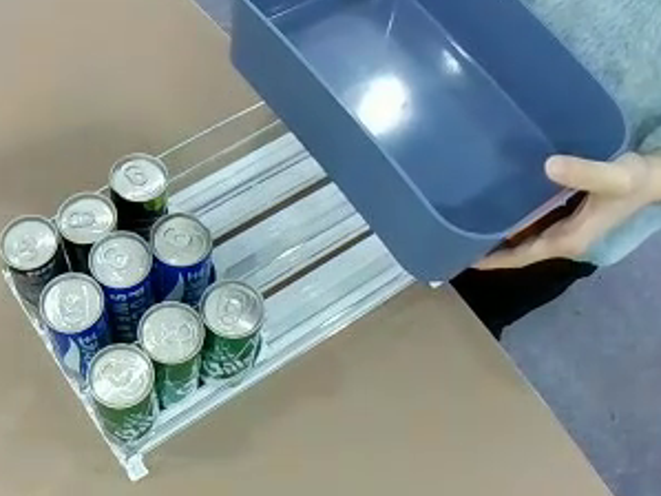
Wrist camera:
I'd like to know the distance between point (x=635, y=412) and point (x=657, y=249).
[A] 67.0 cm
[B] 46.9 cm
B
Please report the distance between the lens and point (x=609, y=145).
[A] 58.3 cm
[B] 126.2 cm
A
What depth would a depth sensor at the camera report for point (x=275, y=142)?
[A] 52.5 cm
[B] 87.2 cm
B
Range to point (x=657, y=249)?
[A] 313.5 cm
[B] 202.8 cm
[C] 748.7 cm
[D] 484.5 cm
B
Work out how far point (x=465, y=472) is from the camera's viewpoint.
[A] 73.4 cm
[B] 36.1 cm
A
Does point (x=169, y=156) appear closer to the camera than point (x=635, y=412) in this picture?
[A] Yes
[B] No
A
